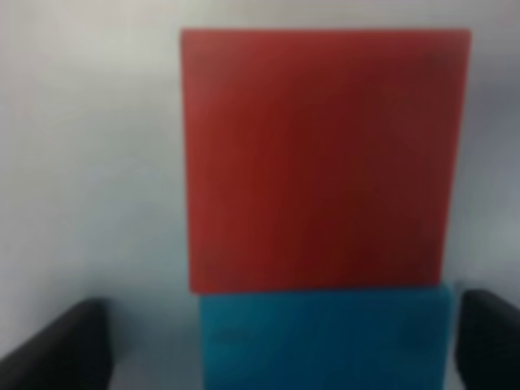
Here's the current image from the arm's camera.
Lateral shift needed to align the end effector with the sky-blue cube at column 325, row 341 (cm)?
right: 1 centimetre
